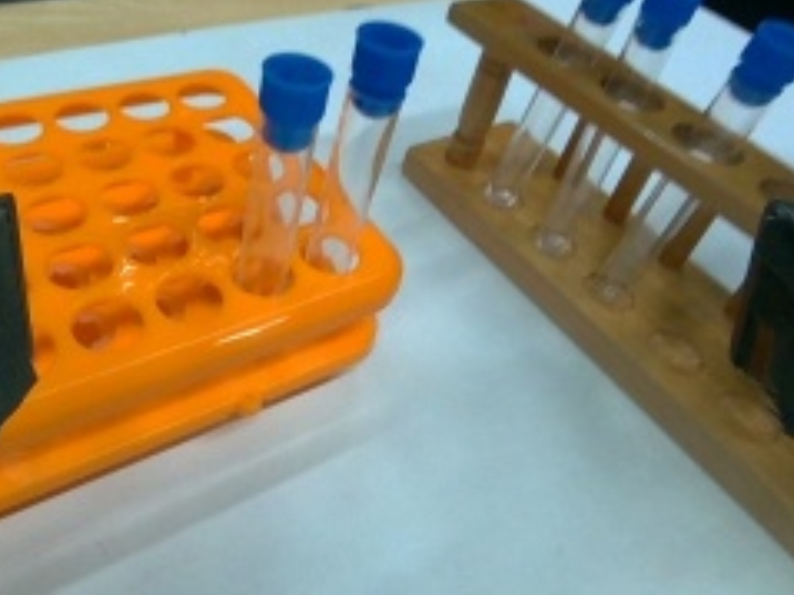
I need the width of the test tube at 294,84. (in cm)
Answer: 1.4 cm
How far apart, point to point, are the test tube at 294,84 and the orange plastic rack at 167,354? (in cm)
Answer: 7.4 cm
